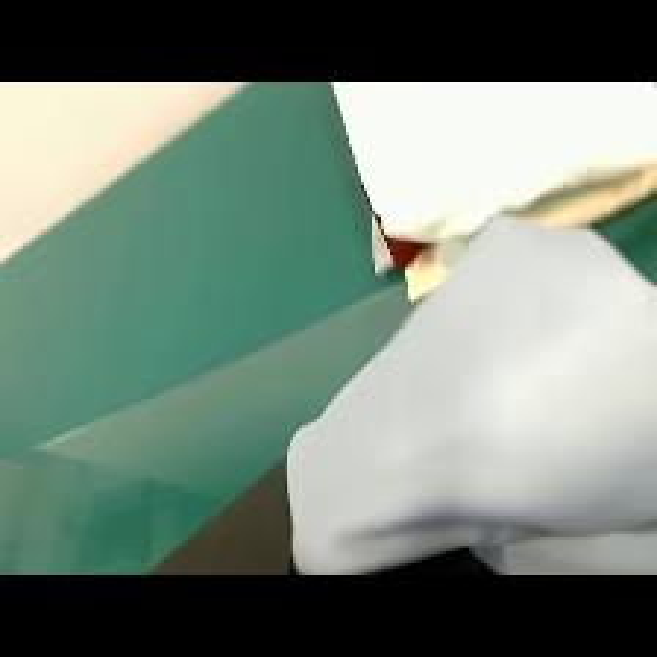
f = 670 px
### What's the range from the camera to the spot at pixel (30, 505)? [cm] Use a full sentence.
The depth of the spot at pixel (30, 505) is 68.8 cm.

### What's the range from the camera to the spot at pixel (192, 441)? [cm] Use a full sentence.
The depth of the spot at pixel (192, 441) is 58.1 cm.

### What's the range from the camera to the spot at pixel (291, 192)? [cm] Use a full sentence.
The depth of the spot at pixel (291, 192) is 60.3 cm.

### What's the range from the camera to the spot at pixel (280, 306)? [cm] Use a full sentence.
The depth of the spot at pixel (280, 306) is 56.7 cm.

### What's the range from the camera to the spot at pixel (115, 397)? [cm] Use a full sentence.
The depth of the spot at pixel (115, 397) is 66.1 cm.

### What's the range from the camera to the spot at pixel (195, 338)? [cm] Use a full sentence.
The depth of the spot at pixel (195, 338) is 61.4 cm.

